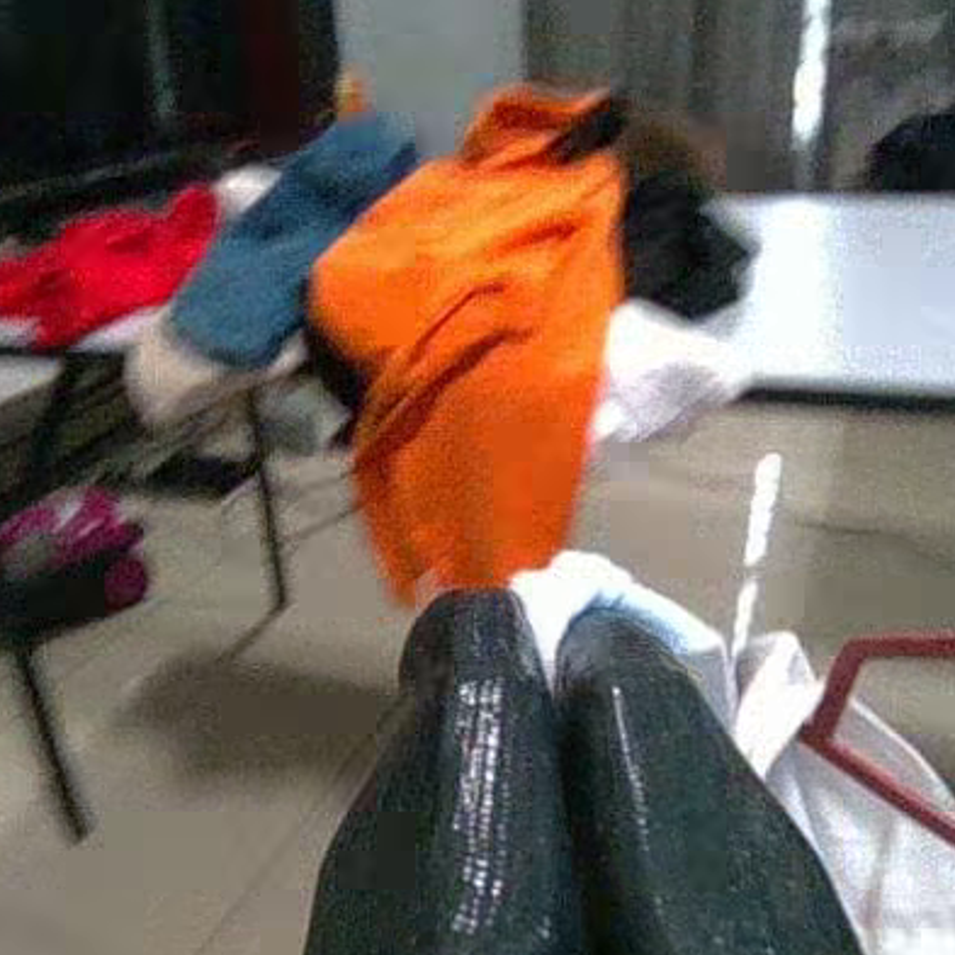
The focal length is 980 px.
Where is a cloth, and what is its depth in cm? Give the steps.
Location: (110, 266)
Edges: (1, 315), (217, 215)
Size in the image = sqrt((217 - 1)^2 + (315 - 215)^2) = 238 px
Physical size: about 23.5 cm
Depth = focal length * physical size / size in the image = 980 * 23.5 / 238 = 96.8 cm
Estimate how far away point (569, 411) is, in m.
0.687
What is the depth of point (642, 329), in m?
0.706
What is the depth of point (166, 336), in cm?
78.9
